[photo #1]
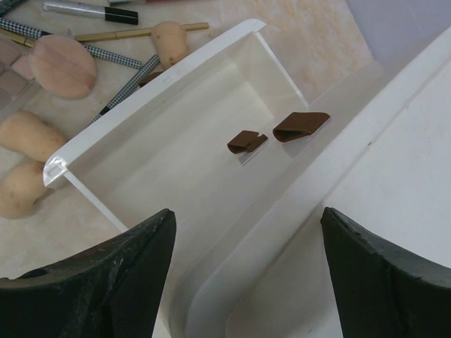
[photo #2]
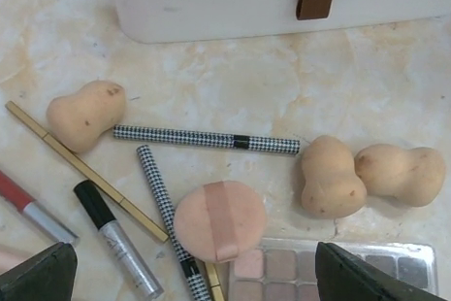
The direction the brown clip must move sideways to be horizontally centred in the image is left.
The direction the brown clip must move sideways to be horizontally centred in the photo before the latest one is left.
